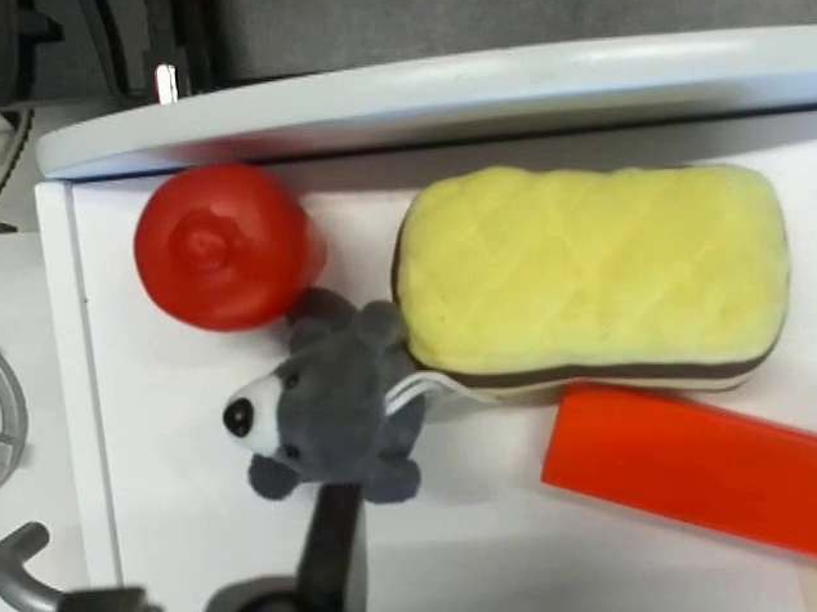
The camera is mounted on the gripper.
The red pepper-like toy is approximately 39mm in width.
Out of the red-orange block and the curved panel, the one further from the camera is the red-orange block.
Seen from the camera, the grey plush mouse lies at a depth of 205mm.
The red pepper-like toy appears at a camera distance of 207mm.
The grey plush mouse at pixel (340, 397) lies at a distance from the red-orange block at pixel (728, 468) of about 98mm.
